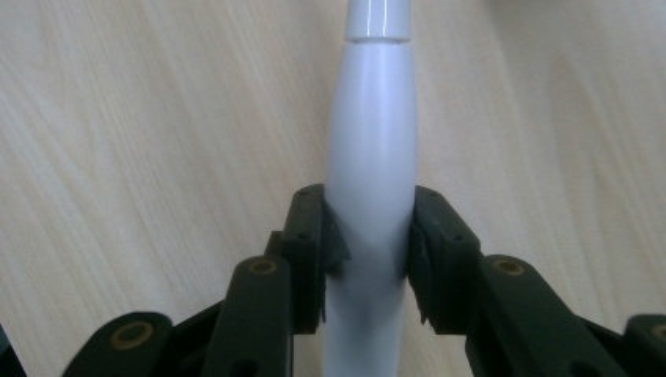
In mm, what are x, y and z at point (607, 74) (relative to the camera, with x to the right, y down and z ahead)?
(118, -49, 145)

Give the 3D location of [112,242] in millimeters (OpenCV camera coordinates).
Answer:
(-95, 23, 146)

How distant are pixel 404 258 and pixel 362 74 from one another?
0.049m

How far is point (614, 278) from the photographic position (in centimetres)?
15.3

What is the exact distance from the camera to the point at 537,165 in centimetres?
14.8

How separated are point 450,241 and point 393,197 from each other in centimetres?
1.8

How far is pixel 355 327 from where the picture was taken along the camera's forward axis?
94mm

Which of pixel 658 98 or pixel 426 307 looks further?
pixel 658 98

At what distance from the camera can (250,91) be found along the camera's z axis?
0.467 feet

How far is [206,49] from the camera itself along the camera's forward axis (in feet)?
0.460

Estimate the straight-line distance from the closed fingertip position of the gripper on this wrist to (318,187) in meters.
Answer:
0.016

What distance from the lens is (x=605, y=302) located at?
15.4 centimetres

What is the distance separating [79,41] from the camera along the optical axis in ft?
0.455

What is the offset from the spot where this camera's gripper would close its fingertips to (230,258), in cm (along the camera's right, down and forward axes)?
(-5.3, 2.4, 3.5)

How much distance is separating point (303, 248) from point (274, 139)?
81 millimetres

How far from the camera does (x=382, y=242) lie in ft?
0.286

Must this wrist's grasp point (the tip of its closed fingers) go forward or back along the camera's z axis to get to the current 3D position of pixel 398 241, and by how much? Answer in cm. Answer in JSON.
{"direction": "back", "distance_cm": 2.4}

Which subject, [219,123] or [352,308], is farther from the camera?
[219,123]

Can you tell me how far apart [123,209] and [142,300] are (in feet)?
0.133

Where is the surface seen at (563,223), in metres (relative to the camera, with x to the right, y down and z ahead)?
(0.103, 0.016, 0.151)

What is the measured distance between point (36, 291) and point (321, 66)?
156 mm

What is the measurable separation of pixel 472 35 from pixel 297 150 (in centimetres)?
8.8

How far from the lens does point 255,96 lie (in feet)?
0.467

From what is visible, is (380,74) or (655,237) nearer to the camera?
(380,74)

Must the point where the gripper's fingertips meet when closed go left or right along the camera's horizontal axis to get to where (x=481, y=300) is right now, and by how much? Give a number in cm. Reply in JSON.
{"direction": "right", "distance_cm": 2.0}
